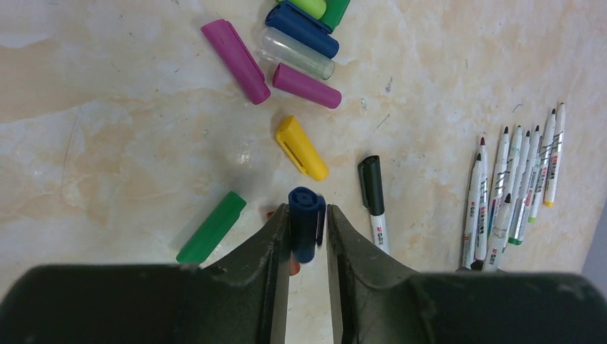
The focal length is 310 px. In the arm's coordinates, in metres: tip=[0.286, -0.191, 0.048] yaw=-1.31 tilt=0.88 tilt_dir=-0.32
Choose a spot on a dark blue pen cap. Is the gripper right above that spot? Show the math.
Dark blue pen cap: pixel (306, 202)
Spot straight below the gripper: (308, 212)
Gap right in the image ≈ -0.010 m
Gap up in the image ≈ 0.010 m
Image right, in the arm's axes = (cos(yaw), sin(yaw)) = (cos(-1.31), sin(-1.31)) = (0.258, -0.966)
Image up, in the arm's axes = (-sin(yaw), cos(yaw)) = (0.966, 0.258)
Move = gap right × image right + gap up × image up = -0.010 × (0.258, -0.966) + 0.010 × (0.966, 0.258) = (0.007, 0.012) m
Target = tip + move = (0.286, -0.191) + (0.007, 0.012) = (0.293, -0.179) m
Distance to move = √(0.007² + 0.012²) = 0.014 m
Lined up (within 0.02 m)? 0.014 < 0.02, so yes
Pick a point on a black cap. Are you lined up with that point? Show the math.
Black cap: pixel (369, 170)
Spot straight below the gripper: (308, 212)
Gap right in the image ≈ 0.064 m
Gap up in the image ≈ 0.012 m
Image right, in the arm's axes = (cos(yaw), sin(yaw)) = (cos(-1.31), sin(-1.31)) = (0.258, -0.966)
Image up, in the arm's axes = (-sin(yaw), cos(yaw)) = (0.966, 0.258)
Move = gap right × image right + gap up × image up = 0.064 × (0.258, -0.966) + 0.012 × (0.966, 0.258) = (0.028, -0.059) m
Target = tip + move = (0.286, -0.191) + (0.028, -0.059) = (0.314, -0.250) m
Distance to move = √(0.028² + (-0.059)²) = 0.065 m
Lined up (within 0.02 m)? 0.065 ≥ 0.02, so no
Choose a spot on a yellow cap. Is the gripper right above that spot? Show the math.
Yellow cap: pixel (291, 137)
Spot straight below the gripper: (308, 212)
Gap right in the image ≈ 0.004 m
Gap up in the image ≈ 0.034 m
Image right, in the arm's axes = (cos(yaw), sin(yaw)) = (cos(-1.31), sin(-1.31)) = (0.258, -0.966)
Image up, in the arm's axes = (-sin(yaw), cos(yaw)) = (0.966, 0.258)
Move = gap right × image right + gap up × image up = 0.004 × (0.258, -0.966) + 0.034 × (0.966, 0.258) = (0.034, 0.005) m
Target = tip + move = (0.286, -0.191) + (0.034, 0.005) = (0.320, -0.186) m
Distance to move = √(0.034² + 0.005²) = 0.034 m
Lined up (within 0.02 m)? 0.034 ≥ 0.02, so no
